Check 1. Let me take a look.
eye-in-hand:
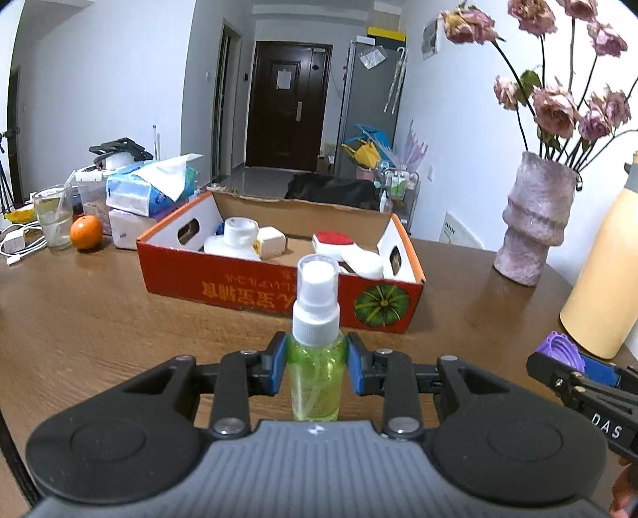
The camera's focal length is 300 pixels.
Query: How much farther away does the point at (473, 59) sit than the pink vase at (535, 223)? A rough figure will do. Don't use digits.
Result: Twenty-five inches
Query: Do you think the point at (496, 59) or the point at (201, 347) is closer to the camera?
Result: The point at (201, 347)
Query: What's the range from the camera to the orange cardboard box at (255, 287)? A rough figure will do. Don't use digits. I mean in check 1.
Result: Twelve inches
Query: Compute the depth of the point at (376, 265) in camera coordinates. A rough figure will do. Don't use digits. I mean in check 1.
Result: Eleven inches
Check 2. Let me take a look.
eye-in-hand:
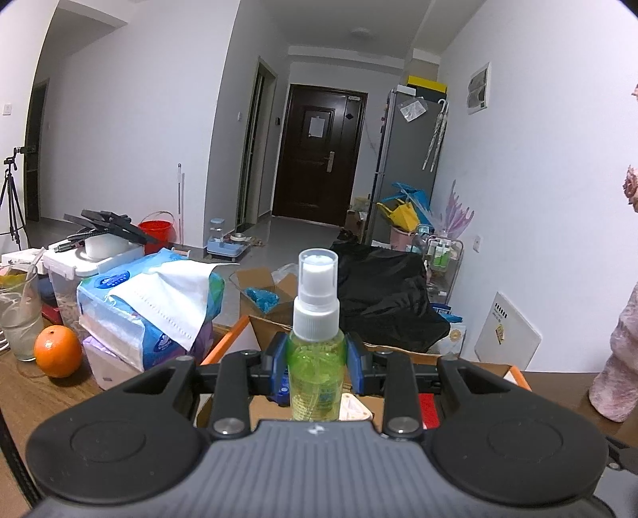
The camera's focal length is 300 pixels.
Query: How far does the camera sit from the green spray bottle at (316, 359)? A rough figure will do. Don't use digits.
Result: Five inches
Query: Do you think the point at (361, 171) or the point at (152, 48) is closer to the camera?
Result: The point at (152, 48)
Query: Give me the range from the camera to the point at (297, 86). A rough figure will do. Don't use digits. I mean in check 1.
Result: One hundred fifty-four inches
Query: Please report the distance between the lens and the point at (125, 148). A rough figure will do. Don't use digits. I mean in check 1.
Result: Sixteen inches
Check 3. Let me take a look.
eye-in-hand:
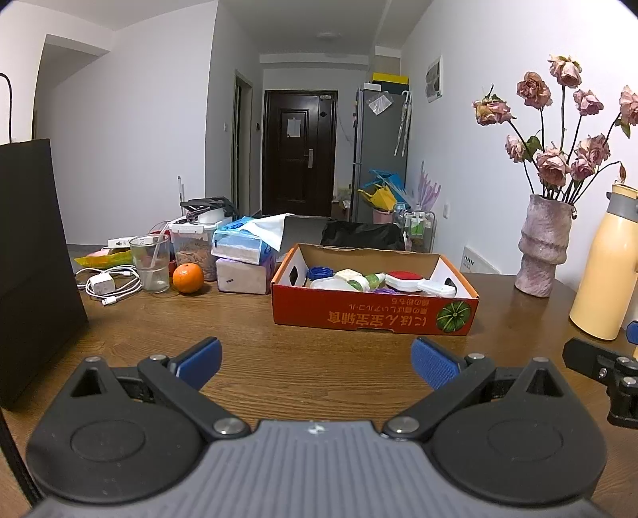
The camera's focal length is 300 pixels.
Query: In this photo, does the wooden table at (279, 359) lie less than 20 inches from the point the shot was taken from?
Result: Yes
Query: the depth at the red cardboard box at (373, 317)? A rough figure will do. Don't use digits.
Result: Seventeen inches
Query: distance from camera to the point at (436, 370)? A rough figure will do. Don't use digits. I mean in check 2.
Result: Four inches
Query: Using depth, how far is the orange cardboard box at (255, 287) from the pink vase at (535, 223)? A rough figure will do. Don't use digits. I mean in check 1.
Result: Eighteen inches
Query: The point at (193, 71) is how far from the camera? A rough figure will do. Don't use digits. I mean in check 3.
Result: Eighty-six inches
